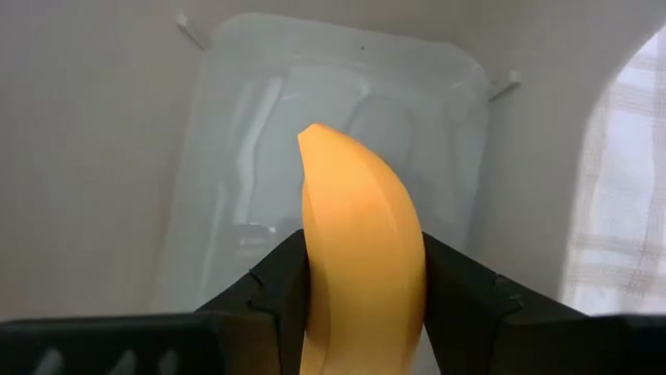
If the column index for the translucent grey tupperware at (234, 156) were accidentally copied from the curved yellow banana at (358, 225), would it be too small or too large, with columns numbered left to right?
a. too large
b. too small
a.
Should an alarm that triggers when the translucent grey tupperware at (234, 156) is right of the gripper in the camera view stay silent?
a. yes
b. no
a.
